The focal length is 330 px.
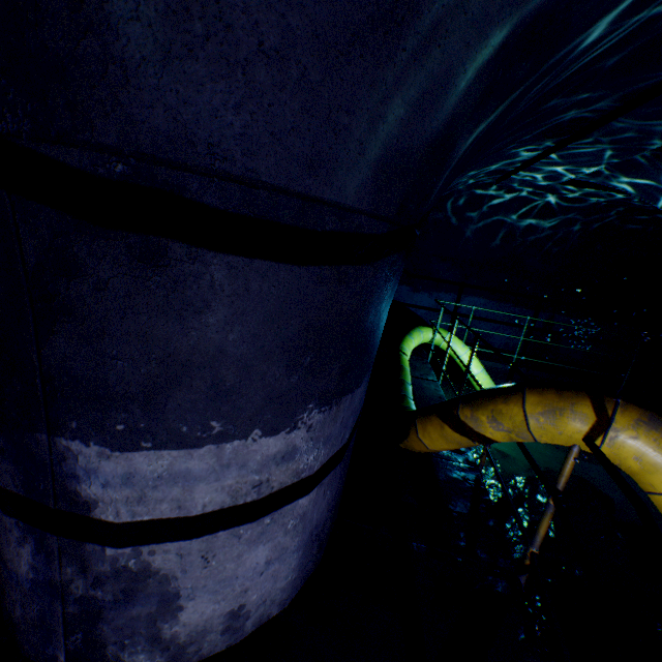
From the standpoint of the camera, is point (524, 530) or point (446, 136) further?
point (524, 530)

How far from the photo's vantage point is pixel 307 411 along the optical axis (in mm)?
1530

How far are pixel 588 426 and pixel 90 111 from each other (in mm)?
2706

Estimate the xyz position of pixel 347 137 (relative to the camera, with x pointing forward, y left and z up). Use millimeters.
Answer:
(1021, -49, 599)

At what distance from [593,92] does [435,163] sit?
8.62ft

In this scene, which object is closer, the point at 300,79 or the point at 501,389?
the point at 300,79

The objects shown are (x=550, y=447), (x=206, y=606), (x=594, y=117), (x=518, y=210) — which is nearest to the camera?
(x=206, y=606)

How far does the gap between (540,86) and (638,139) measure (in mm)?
2914

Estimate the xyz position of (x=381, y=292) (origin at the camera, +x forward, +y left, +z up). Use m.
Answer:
(1.67, -0.25, 0.20)

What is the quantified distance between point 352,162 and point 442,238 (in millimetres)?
8139

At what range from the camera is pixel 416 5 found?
87 centimetres

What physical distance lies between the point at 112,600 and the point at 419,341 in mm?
6316

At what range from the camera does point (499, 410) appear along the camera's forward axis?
7.81 feet

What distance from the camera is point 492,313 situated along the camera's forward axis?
9.06 metres

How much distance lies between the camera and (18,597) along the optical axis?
1463 mm

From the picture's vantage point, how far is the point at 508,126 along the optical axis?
2.52 meters

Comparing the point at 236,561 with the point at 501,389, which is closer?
the point at 236,561

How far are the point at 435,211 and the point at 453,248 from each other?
116 cm

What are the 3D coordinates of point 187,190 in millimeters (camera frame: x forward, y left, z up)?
(928, 402, 393)

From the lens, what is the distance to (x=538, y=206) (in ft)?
23.8

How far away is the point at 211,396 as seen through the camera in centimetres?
122

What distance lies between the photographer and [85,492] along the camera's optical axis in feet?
4.07

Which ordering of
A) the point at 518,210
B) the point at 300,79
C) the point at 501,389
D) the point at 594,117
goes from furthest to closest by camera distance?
1. the point at 518,210
2. the point at 594,117
3. the point at 501,389
4. the point at 300,79
